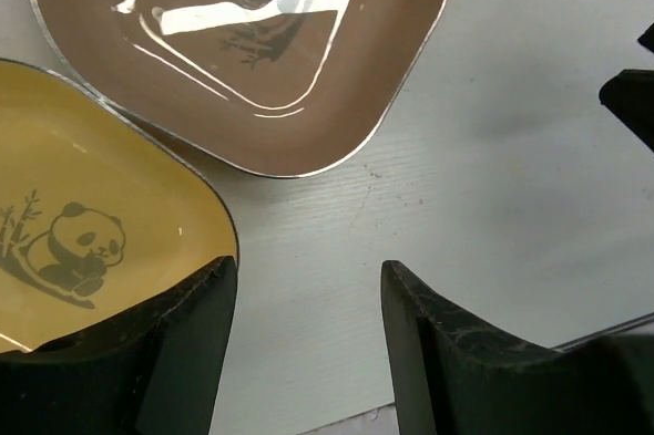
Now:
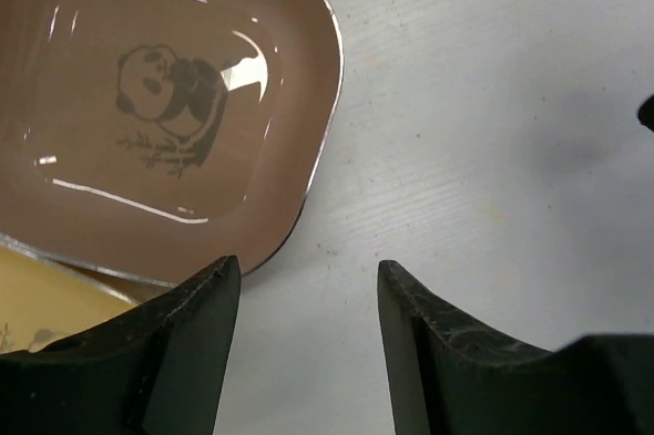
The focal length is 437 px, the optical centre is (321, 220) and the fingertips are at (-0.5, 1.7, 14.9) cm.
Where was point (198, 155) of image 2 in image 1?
[275, 50]
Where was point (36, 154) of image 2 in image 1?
[118, 0]
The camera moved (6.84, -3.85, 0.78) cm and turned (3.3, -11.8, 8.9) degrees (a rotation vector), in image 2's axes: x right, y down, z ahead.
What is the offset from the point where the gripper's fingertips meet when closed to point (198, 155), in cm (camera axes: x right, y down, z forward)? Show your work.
Same point in image 1: (275, 50)
Lens distortion: small
With the camera's turn undone = (275, 50) rotated by (-3.3, 11.8, -8.9) degrees = (342, 81)
Shift in x = 342 − 198 = 144 px
Pixels from centre = 342 − 321 = 21 px
Depth = (focal length × move right − pixels from centre × move ahead) / shift = (437 × 6.84 − 21 × 0.78) / 144 = (2989.08 − 16.38) / 144 = 2972.7 / 144 = 20.6 cm
Right of the camera = (x − centre x) × depth / focal length = (198 − 321) × 20.6 / 437 = -5.8 cm
Down from the camera = (y − centre y) × depth / focal length = (155 − 220) × 20.6 / 437 = -3.1 cm
Offset = (right, down, depth) − fingertips = (-5.8, -3.1, 20.6) − (-0.5, 1.7, 14.9) = (-5.3, -4.8, 5.7) cm
Is that point where the fingertips would close? no
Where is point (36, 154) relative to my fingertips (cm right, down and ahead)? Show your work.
Same point in image 1: (118, 0)
Lens distortion: small
With the camera's turn undone = (118, 0) rotated by (-3.3, 11.8, -8.9) degrees = (196, 69)
Shift in x = 196 − 36 = 160 px
Pixels from centre = 196 − 321 = -125 px
Depth = (focal length × move right − pixels from centre × move ahead) / shift = (437 × 6.84 − (-125) × 0.78) / 160 = (2989.08 − (-97.5)) / 160 = 3086.58 / 160 = 19.3 cm
Right of the camera ≈ -12.8 cm
Down from the camera ≈ -2.9 cm
Offset = (right, down, depth) − fingertips = (-12.8, -2.9, 19.3) − (-0.5, 1.7, 14.9) = (-12.3, -4.6, 4.4) cm
Is that point where the fingertips would close? no
